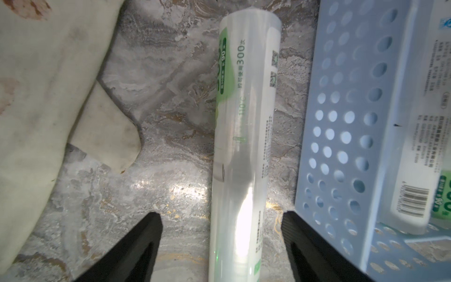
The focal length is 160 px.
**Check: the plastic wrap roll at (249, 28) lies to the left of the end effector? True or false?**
false

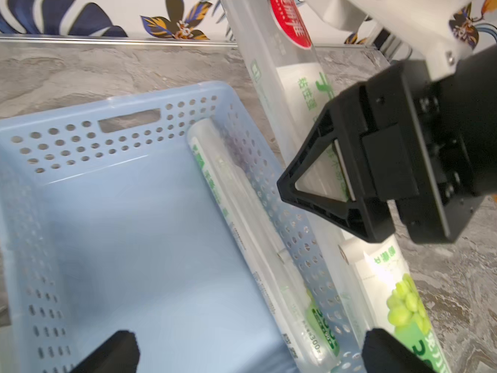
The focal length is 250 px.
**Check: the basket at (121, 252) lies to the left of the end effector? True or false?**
true

